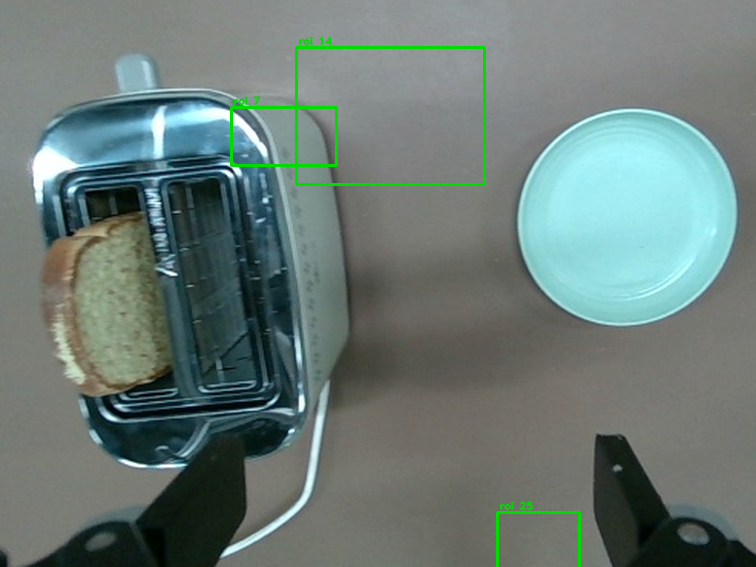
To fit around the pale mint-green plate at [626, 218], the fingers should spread 201 millimetres.
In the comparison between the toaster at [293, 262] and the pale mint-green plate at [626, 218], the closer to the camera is the toaster.
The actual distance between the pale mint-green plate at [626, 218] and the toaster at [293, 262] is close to 315 millimetres.
